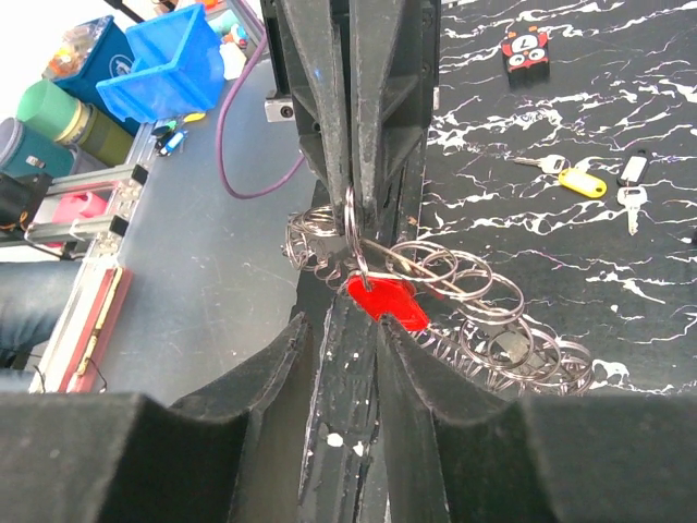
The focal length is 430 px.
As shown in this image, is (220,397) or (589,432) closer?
(589,432)

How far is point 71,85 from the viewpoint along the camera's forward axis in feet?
6.29

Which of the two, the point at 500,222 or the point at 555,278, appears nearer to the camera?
the point at 555,278

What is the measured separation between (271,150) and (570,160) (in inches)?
16.87

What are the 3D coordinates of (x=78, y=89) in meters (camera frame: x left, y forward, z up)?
(1.238, 1.934, 0.806)

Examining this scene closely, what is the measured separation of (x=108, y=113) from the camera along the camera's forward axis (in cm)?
211.1

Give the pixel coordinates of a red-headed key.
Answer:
(382, 303)

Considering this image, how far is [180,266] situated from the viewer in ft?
2.15

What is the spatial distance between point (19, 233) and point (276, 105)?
2.950 ft

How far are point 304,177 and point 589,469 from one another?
0.62m

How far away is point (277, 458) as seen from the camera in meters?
0.07

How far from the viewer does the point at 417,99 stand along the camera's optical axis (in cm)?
17.9

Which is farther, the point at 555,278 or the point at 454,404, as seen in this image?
the point at 555,278

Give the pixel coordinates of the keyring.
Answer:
[351,223]

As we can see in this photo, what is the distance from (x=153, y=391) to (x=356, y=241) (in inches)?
21.66

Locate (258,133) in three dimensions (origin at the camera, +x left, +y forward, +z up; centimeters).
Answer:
(15.1, 71.1, 22.1)

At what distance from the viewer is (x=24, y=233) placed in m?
0.84

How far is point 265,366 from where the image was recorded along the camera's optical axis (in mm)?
95

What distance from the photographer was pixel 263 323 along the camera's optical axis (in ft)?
1.79
